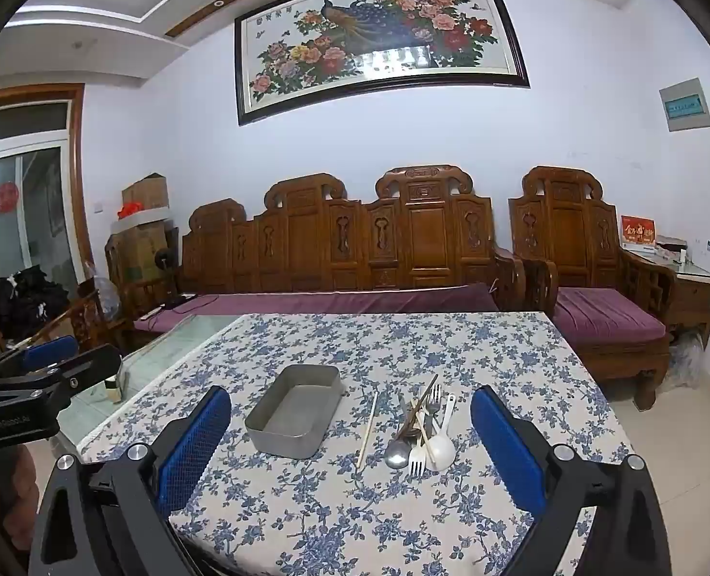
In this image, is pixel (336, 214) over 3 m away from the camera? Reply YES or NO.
NO

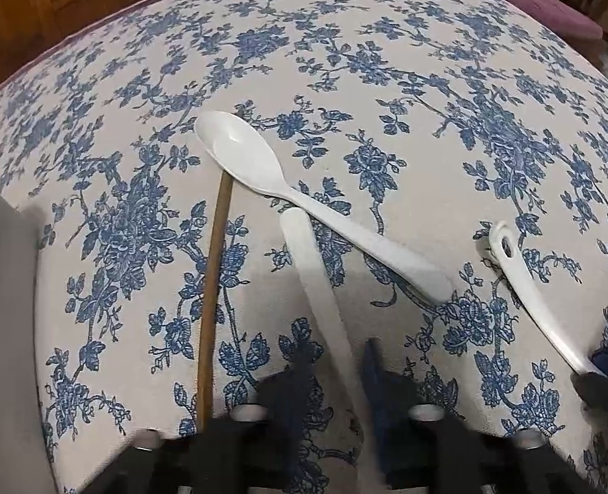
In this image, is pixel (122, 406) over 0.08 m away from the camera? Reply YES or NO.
YES

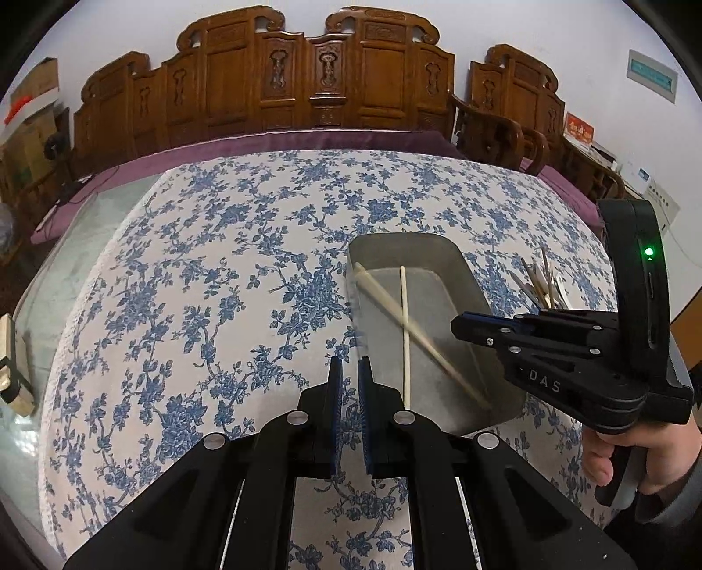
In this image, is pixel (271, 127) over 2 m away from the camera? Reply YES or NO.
NO

